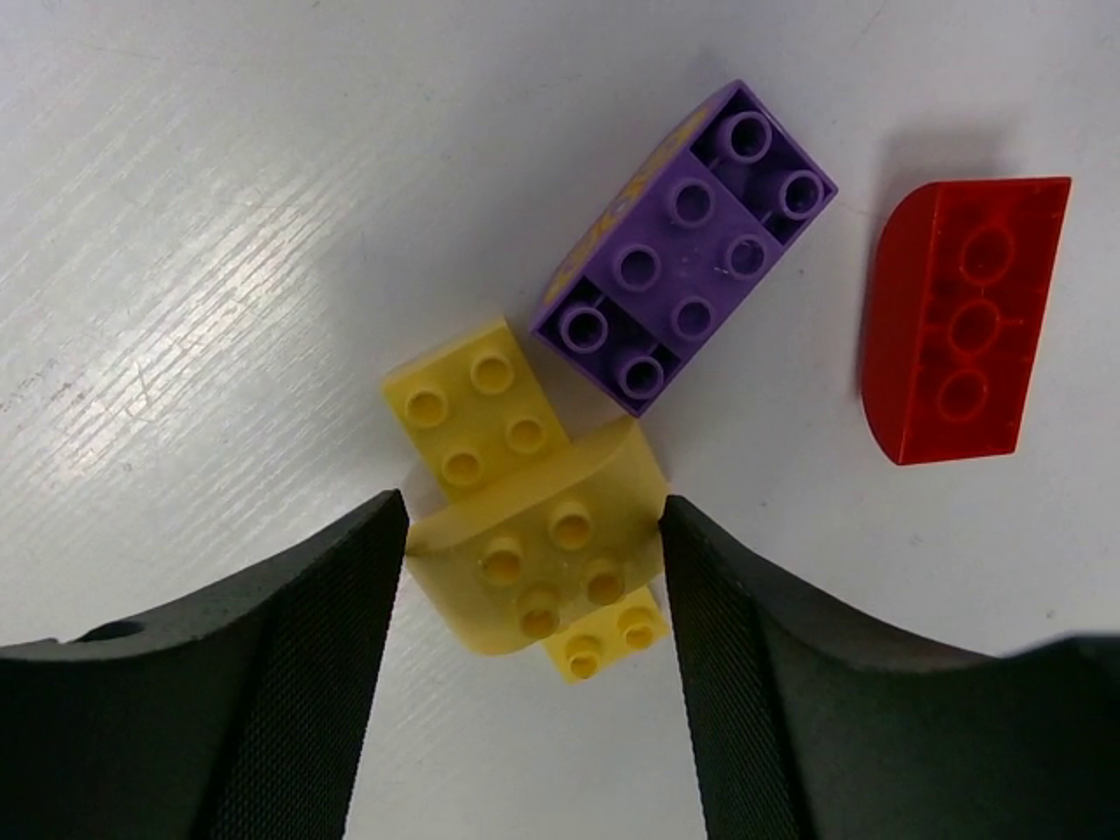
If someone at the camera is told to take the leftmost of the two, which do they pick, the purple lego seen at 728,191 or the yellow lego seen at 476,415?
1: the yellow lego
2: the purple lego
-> 1
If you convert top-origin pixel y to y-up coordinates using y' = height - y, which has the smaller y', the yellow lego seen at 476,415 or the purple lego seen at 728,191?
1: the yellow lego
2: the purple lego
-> 1
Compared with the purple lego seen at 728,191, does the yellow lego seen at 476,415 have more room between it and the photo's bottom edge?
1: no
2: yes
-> 1
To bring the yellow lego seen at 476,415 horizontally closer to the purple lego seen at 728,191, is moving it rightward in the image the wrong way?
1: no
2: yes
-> 1
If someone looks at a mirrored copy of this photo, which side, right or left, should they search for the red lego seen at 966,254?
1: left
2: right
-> 1
